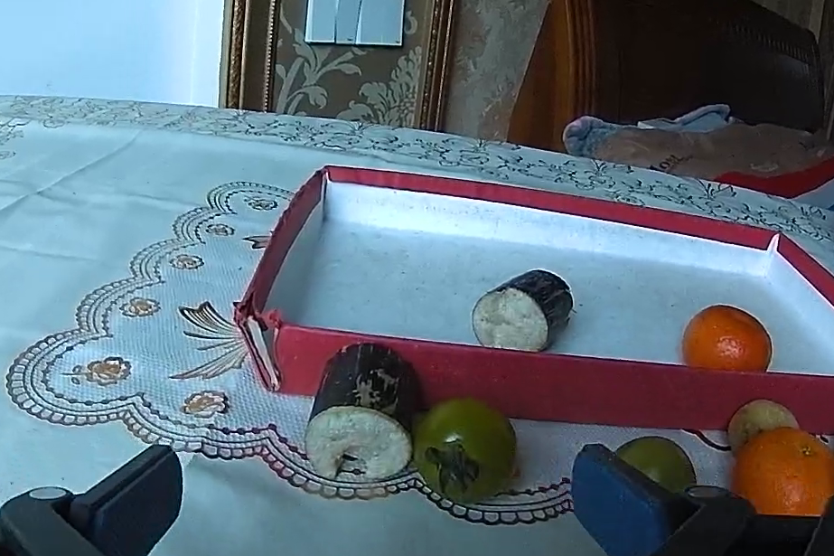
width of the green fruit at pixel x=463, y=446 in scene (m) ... 0.032
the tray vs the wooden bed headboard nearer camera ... tray
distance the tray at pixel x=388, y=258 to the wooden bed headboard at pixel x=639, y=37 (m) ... 1.206
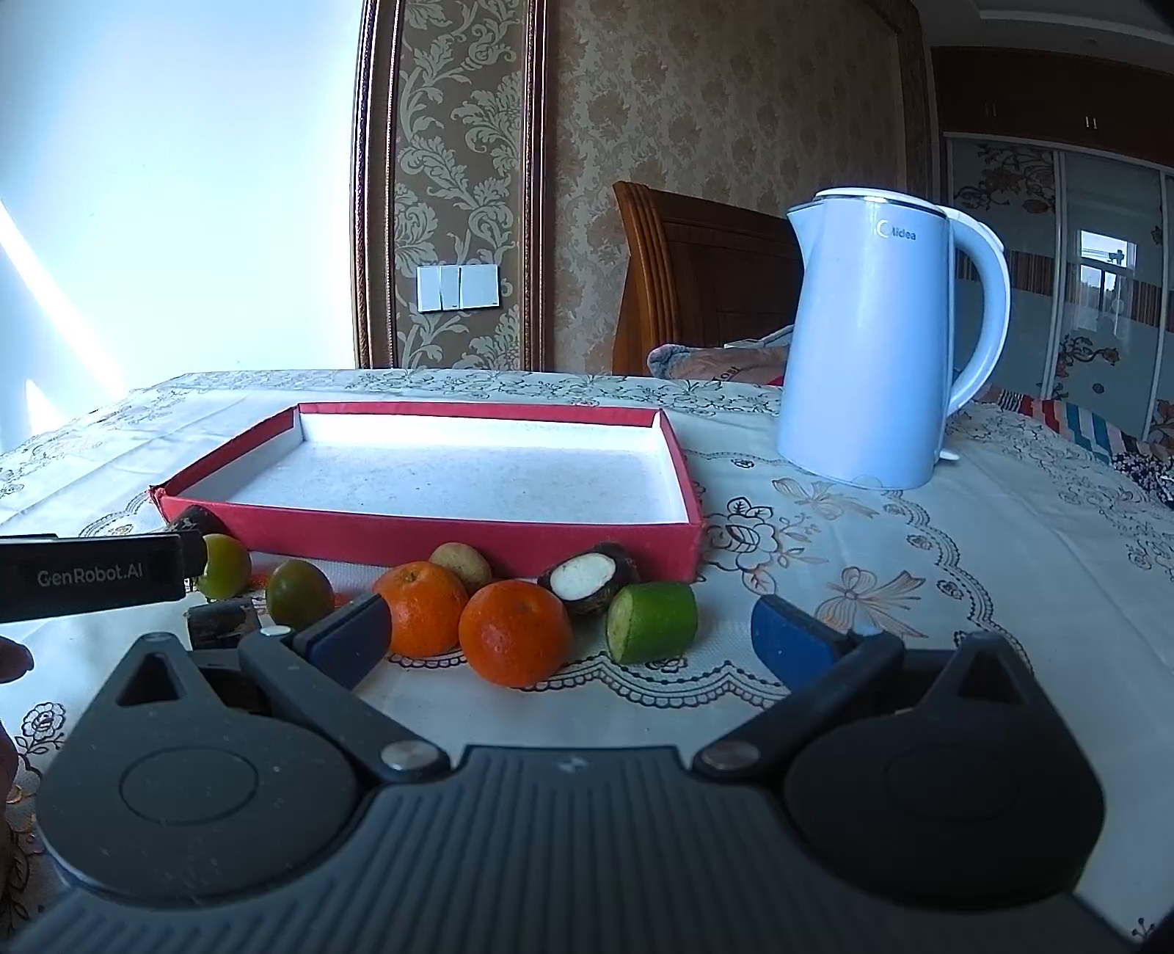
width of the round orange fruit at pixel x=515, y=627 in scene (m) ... 0.042
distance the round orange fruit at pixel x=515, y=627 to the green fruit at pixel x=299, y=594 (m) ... 0.097
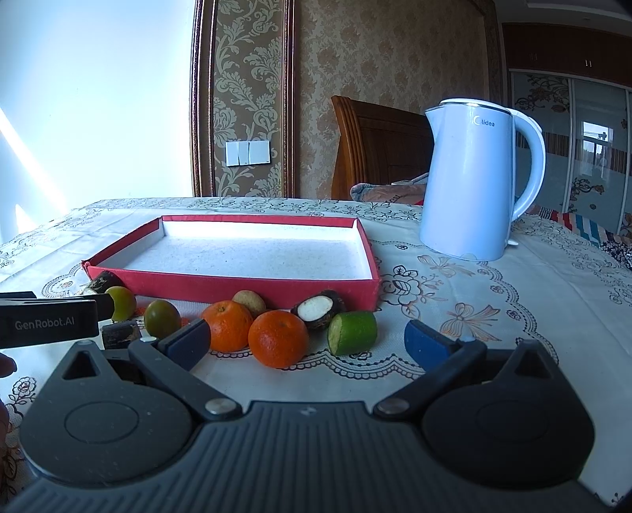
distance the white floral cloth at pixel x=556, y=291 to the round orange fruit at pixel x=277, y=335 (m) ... 0.349
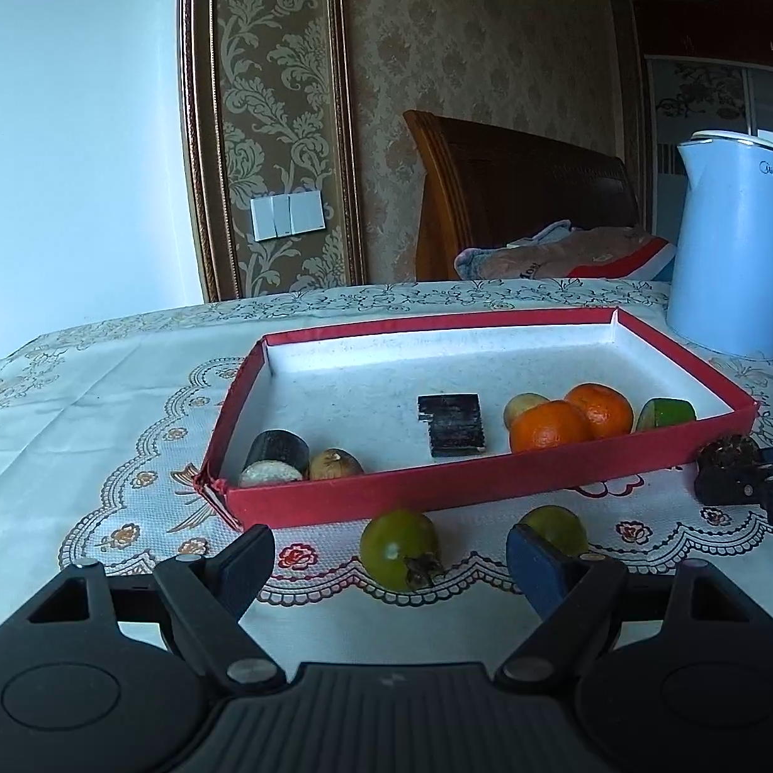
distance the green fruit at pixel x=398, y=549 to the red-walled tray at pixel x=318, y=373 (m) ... 0.219
